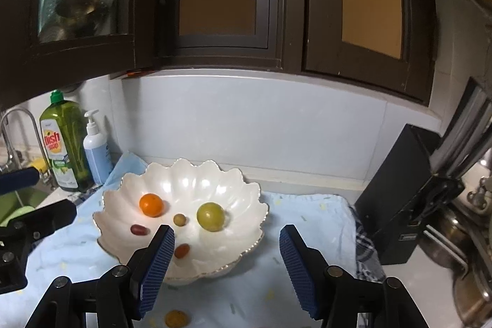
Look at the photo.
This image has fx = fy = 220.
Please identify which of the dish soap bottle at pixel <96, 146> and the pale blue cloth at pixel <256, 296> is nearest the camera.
The pale blue cloth.
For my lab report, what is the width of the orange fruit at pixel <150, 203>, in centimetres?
4.7 centimetres.
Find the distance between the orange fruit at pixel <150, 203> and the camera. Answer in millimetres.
370 millimetres.
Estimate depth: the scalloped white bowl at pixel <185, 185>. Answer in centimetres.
44.2 centimetres.
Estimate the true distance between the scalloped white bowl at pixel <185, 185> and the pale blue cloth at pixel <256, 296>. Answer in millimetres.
262 millimetres.
